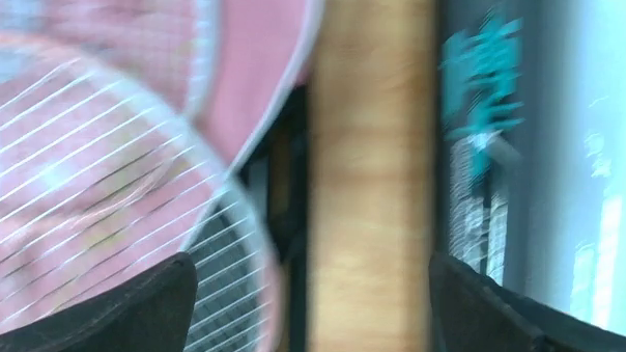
With respect to the fingers, the pink racket at (54, 183) is located on the left.
The approach-axis offset between the TCP and the pink racket at (54, 183) is 0.078 meters.
